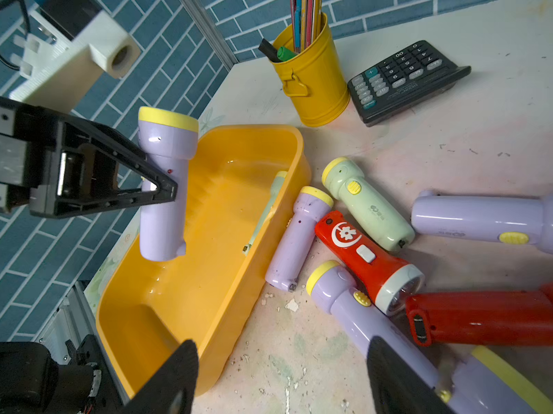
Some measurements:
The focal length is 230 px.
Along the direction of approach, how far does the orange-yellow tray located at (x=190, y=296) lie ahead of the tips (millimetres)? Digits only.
211
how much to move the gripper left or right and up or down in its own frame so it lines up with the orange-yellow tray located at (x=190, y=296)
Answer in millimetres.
left by 136, then down by 184
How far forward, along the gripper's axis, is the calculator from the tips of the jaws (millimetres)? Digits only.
298
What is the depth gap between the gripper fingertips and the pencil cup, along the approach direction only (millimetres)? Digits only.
313
